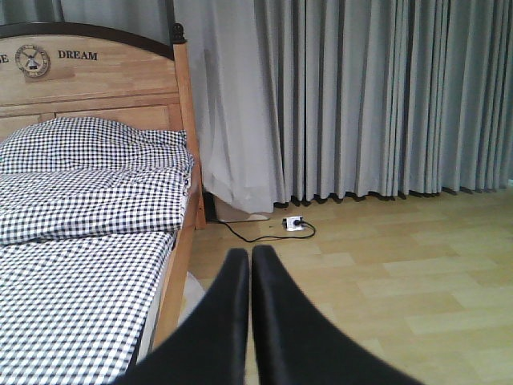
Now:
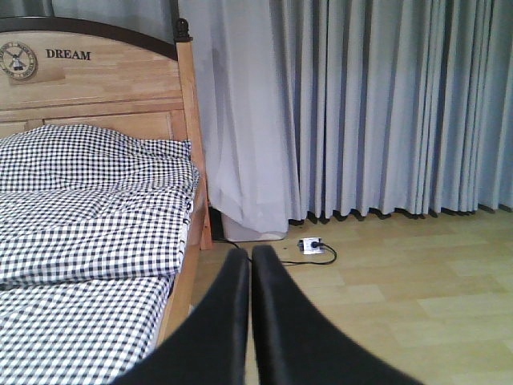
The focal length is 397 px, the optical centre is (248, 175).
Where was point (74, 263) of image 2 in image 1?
[97, 220]
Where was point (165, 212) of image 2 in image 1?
[168, 183]
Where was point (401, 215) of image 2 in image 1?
[374, 197]
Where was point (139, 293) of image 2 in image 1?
[150, 242]
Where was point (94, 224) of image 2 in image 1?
[111, 192]
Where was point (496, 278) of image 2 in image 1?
[451, 246]
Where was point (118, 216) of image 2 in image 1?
[130, 186]
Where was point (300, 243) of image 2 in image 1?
[283, 221]
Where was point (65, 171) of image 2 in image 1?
[77, 156]
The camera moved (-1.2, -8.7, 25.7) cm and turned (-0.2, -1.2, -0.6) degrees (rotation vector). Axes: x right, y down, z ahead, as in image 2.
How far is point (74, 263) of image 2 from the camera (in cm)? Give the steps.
Same point in image 1: (97, 220)
Lens distortion: small
Without the rotation = (97, 220) rotated by (0.2, 1.2, 0.6) degrees = (106, 217)
Shift in y = 217 - 263 = -46 px
Pixels from centre = 217 - 175 = 42 px
Depth = (focal length × move down - pixels from centre × move ahead) / shift = (397 × (-8.7) - 42 × 25.7) / (-46) = (-3453.9 - 1079.4) / (-46) = -4533.3 / (-46) = 98.5 cm
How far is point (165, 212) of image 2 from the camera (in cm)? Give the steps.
Same point in image 1: (168, 183)
Lens distortion: small
Without the rotation = (168, 183) rotated by (0.2, 1.2, 0.6) degrees = (177, 181)
Shift in y = 181 - 212 = -31 px
Pixels from centre = 181 - 175 = 6 px
Depth = (focal length × move down - pixels from centre × move ahead) / shift = (397 × (-8.7) - 6 × 25.7) / (-31) = (-3453.9 - 154.2) / (-31) = -3608.1 / (-31) = 116.4 cm
